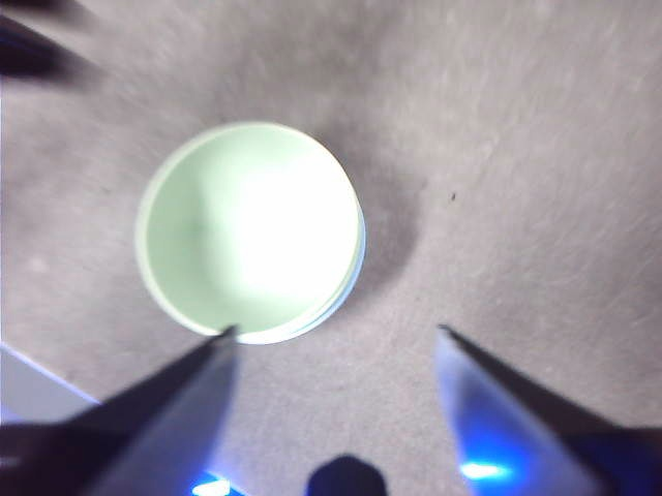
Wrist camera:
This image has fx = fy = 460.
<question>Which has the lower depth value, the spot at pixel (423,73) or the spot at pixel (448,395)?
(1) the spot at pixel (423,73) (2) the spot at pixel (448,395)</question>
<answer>(2) the spot at pixel (448,395)</answer>
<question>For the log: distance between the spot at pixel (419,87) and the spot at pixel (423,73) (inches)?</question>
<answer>0.5 in</answer>
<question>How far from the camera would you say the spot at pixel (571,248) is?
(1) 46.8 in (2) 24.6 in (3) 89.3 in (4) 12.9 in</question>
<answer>(4) 12.9 in</answer>
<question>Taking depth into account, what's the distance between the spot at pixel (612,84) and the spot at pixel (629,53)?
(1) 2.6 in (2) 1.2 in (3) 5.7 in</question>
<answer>(2) 1.2 in</answer>
